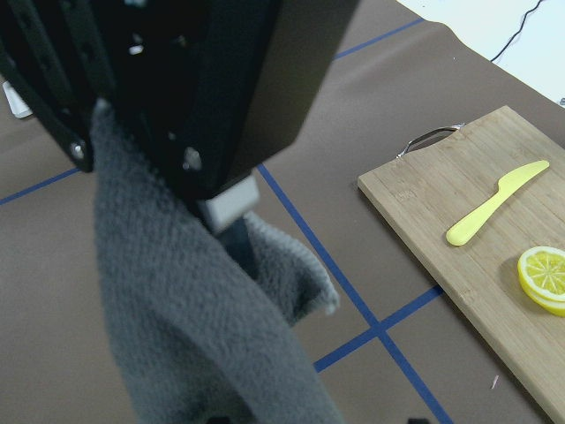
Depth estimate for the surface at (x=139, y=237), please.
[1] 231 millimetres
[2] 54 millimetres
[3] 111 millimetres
3
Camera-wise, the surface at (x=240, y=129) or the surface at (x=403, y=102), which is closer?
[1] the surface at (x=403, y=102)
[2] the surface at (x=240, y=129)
2
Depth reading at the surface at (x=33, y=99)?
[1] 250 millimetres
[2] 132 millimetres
2
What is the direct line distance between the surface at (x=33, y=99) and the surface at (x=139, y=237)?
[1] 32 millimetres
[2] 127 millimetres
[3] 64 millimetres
3
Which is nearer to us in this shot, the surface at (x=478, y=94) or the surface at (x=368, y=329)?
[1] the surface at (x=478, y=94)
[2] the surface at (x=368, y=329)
2
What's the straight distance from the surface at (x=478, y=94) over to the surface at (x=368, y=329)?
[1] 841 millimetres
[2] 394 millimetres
2
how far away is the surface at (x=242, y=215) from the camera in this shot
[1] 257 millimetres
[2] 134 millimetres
2
